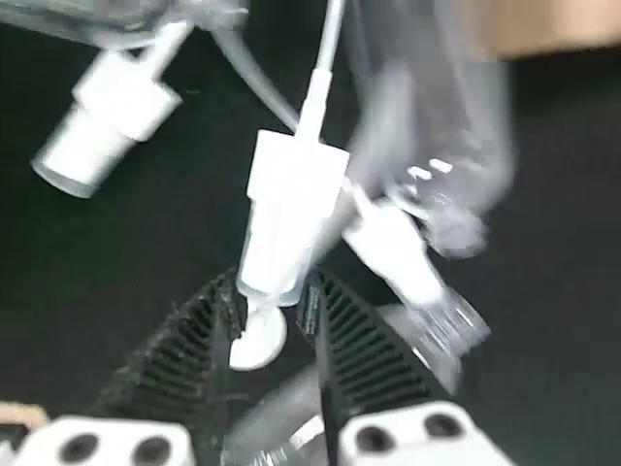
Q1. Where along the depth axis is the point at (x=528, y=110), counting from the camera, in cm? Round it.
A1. 18 centimetres

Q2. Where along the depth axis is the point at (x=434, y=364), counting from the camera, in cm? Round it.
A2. 16 centimetres

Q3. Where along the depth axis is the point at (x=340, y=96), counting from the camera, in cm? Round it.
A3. 16 centimetres

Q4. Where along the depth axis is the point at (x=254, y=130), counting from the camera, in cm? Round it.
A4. 16 centimetres

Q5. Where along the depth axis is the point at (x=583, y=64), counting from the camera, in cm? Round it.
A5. 18 centimetres

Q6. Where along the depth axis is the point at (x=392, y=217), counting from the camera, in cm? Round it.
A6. 16 centimetres

